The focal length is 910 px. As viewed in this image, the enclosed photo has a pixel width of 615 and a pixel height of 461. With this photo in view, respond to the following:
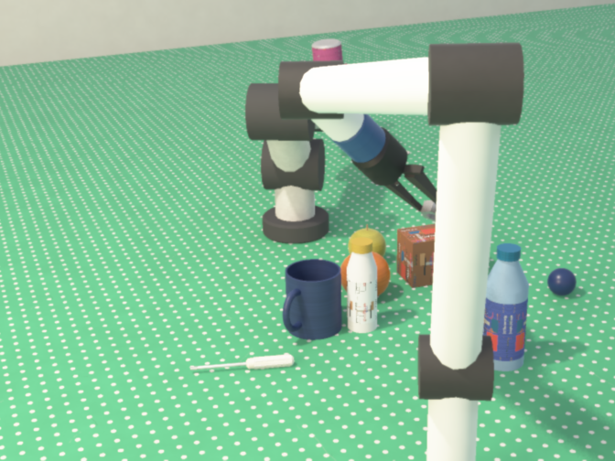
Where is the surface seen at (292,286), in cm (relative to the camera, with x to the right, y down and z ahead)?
(-2.1, 7.9, 127.2)

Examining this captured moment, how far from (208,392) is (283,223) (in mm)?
508

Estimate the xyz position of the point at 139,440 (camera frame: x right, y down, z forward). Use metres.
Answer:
(-0.198, 0.248, 1.073)

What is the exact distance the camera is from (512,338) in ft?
3.87

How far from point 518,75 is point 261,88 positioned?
82.8 cm

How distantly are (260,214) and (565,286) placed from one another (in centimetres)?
62.5

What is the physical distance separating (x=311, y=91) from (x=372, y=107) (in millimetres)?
122

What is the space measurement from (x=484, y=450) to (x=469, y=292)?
1.036ft

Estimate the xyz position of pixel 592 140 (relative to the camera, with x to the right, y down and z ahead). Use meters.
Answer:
(0.671, -0.212, 2.156)

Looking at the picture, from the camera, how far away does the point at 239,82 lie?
284.1 centimetres

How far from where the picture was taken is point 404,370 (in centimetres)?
120.5

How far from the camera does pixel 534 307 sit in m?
1.36

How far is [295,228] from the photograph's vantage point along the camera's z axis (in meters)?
1.60

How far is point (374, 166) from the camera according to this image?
1.07 metres

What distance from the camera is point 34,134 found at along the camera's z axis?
2343mm

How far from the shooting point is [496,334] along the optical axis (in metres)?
1.18

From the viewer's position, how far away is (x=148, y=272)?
152.2 cm

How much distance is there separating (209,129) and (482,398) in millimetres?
1592
